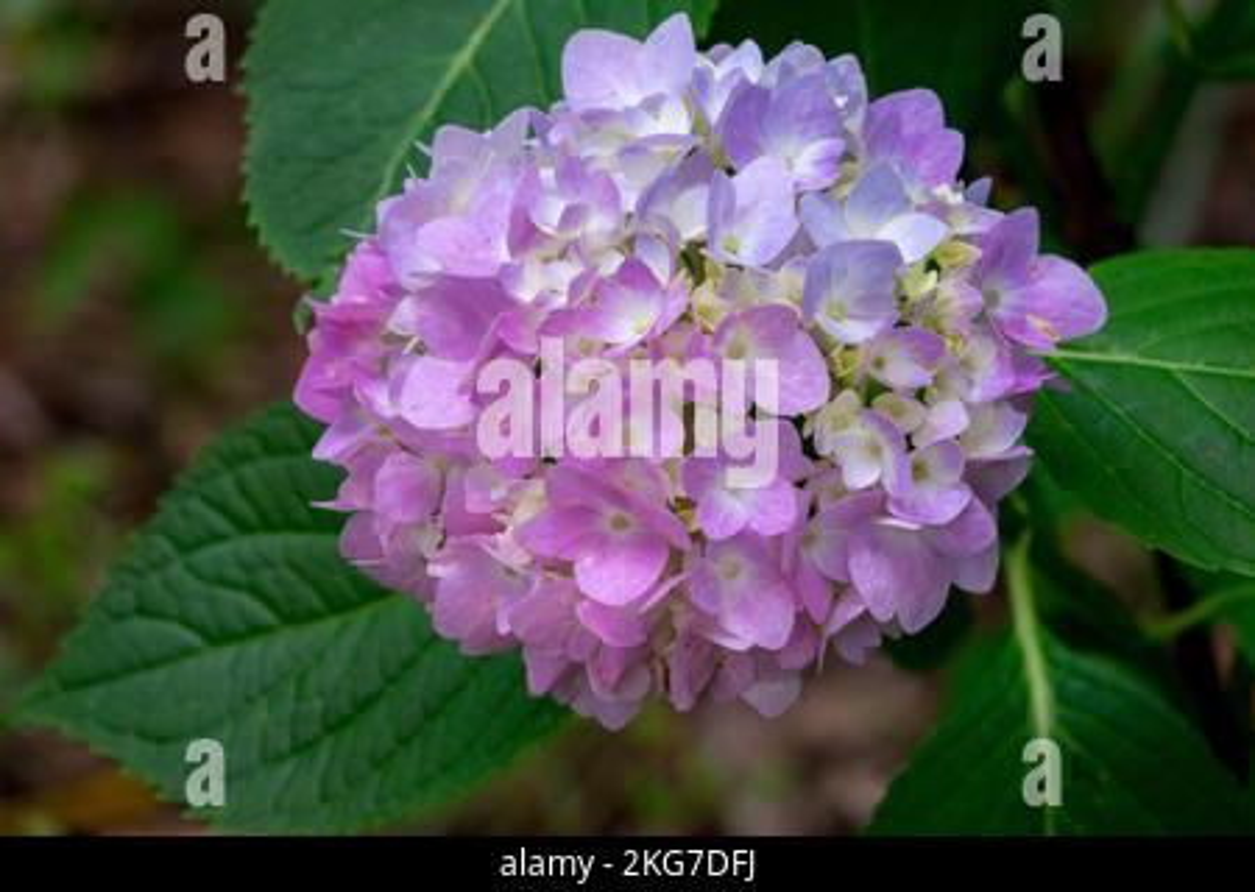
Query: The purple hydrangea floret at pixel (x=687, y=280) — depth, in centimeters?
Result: Estimated at 50.3 cm.
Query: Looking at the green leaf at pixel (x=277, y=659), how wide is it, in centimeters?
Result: Looks like 8.4 cm.
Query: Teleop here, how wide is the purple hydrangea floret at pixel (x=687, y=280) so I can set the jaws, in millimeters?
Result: I'd estimate 142 mm.
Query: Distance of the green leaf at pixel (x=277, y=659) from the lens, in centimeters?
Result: The green leaf at pixel (x=277, y=659) sits about 63.8 cm away.
